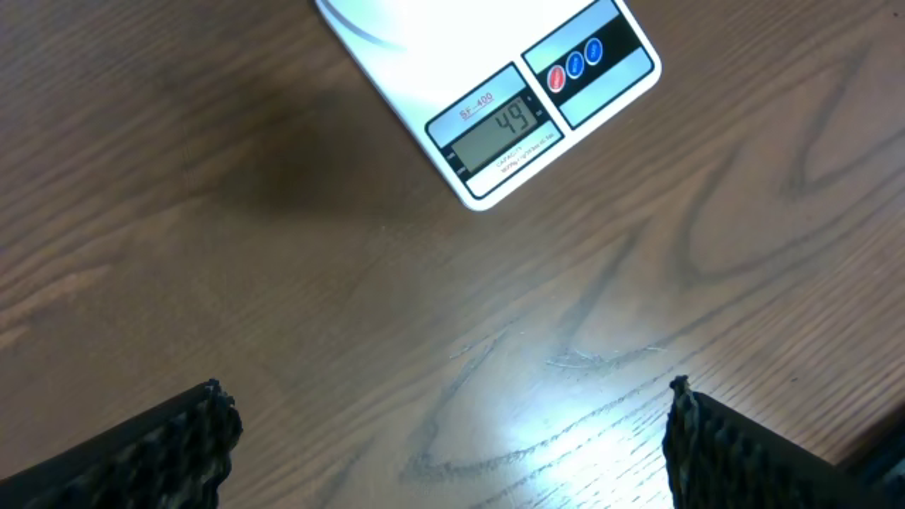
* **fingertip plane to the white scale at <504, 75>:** 9 inches.
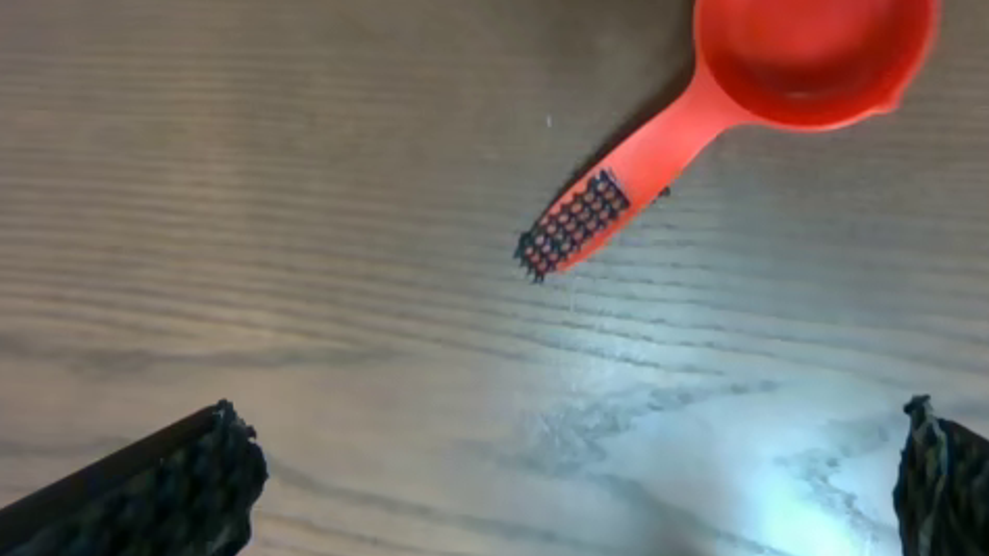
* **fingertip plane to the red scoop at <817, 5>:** 6 inches.
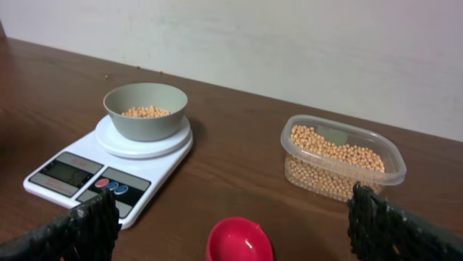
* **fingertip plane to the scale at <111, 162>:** 8 inches.
